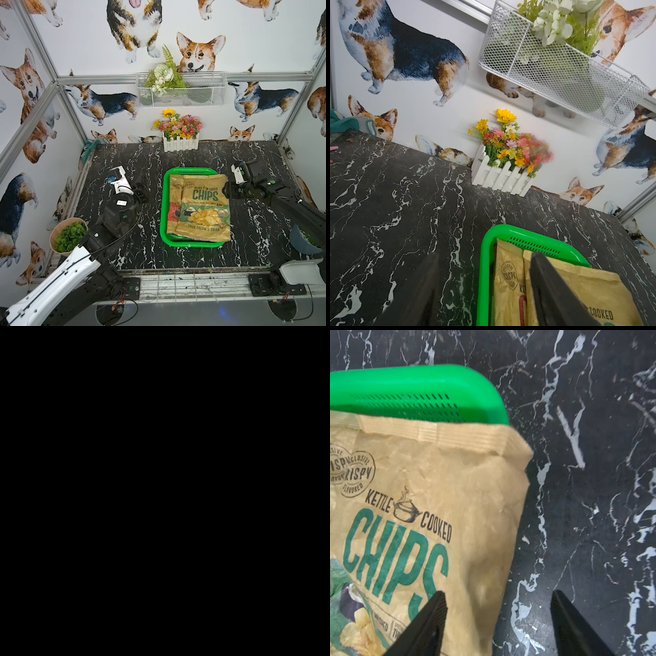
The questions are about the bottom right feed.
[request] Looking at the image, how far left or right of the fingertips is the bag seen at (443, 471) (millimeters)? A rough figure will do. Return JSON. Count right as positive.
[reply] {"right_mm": -43}
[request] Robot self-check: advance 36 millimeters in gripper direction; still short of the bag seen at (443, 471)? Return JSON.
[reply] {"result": true}
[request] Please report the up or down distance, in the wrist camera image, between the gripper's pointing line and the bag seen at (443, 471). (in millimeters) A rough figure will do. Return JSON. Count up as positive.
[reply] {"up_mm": 41}
